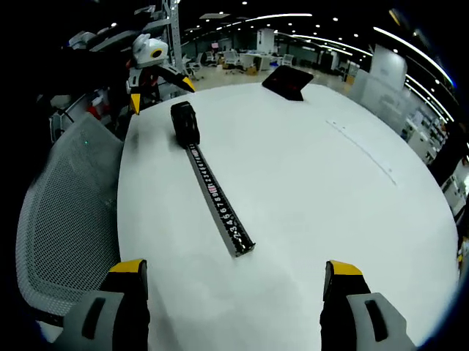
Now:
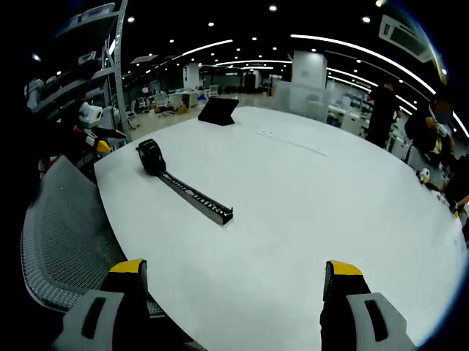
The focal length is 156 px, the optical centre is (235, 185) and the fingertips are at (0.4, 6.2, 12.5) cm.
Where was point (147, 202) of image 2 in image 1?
[161, 184]
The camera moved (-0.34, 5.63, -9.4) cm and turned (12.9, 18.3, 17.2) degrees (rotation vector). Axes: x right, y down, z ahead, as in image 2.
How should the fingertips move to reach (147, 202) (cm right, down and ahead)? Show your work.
Match in image 1: (161, 184)
Lens distortion: significant, but it mostly cancels in the depth
Corrected for the turn = (161, 184) rotated by (-12.9, -18.3, -17.2) degrees = (91, 262)
Shift in y = 262 − 202 = 60 px
Pixels from centre = 262 − 185 = 77 px
Depth = (focal length × move down − pixels from centre × move ahead) / shift = (156 × 5.63 − 77 × (-9.4)) / 60 = (878.28 − (-723.8)) / 60 = 1602.08 / 60 = 26.7 cm
Right of the camera ≈ -17.2 cm
Down from the camera ≈ 3.4 cm
From the fingertips = (right, down, depth) − fingertips = (-17.2, 3.4, 26.7) − (0.4, 6.2, 12.5) = (-17.6, -2.8, 14.2) cm
Is that point where the fingertips would close? no
